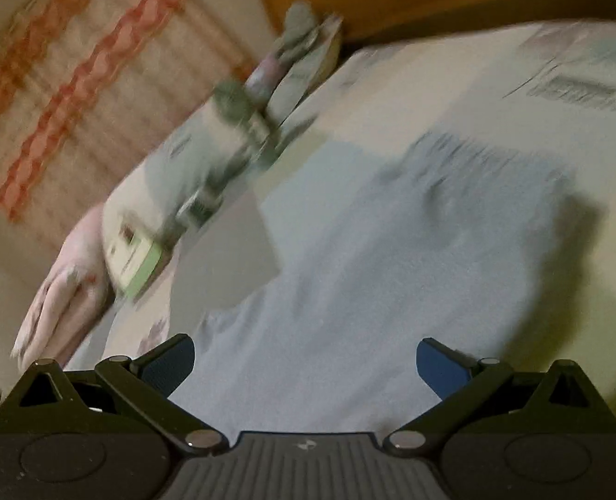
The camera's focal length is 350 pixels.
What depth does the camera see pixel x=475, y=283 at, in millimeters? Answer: Pixel x=475, y=283 sits about 169 millimeters away.
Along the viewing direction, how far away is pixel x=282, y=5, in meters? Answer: Approximately 1.195 meters.
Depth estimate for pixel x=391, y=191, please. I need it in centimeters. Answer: Pixel x=391, y=191 sits about 25.8 centimeters away.
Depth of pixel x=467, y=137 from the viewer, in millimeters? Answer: Maybe 285 millimeters.
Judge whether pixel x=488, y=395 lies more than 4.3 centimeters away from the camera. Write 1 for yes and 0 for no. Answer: 1
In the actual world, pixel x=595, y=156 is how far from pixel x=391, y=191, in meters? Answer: Roughly 0.159 meters.
